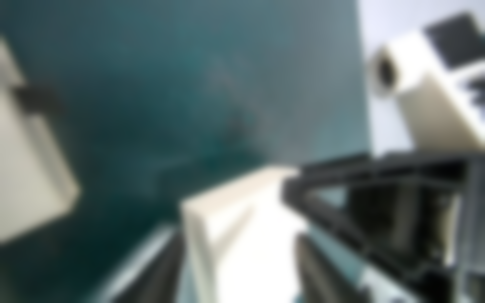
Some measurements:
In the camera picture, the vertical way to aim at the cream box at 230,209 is up.
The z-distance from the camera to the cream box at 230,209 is 0.09 meters.
